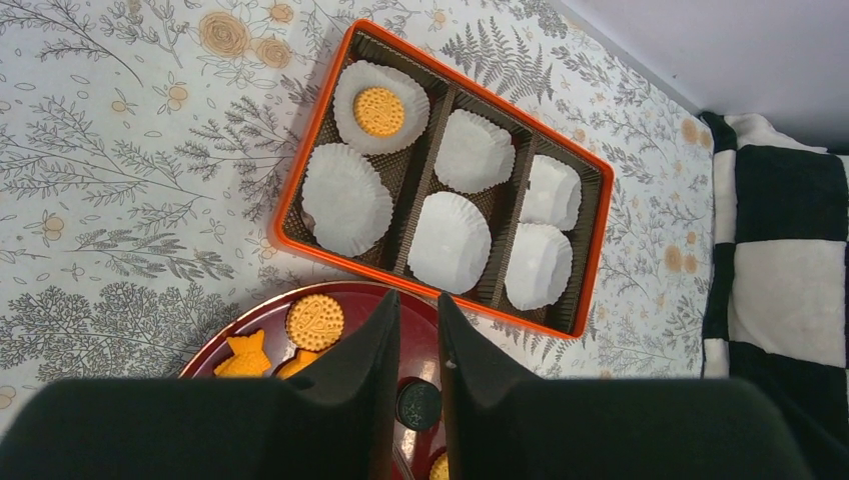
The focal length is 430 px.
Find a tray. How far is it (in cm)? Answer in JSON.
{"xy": [369, 44], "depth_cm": 38.1}
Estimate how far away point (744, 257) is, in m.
0.61
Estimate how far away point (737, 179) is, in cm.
64.5
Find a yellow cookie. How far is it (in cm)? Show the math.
Position in the image: (378, 107)
Opposite edges: (354, 112), (403, 112)
Size in the image = 403 − 354 = 49 px
True size ≈ 4.7 cm
Depth = focal length × true size ÷ size in the image = 430 × 4.7 ÷ 49 = 41.2 cm
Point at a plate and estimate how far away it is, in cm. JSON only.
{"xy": [419, 445], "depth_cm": 40.7}
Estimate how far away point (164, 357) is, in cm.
32.4
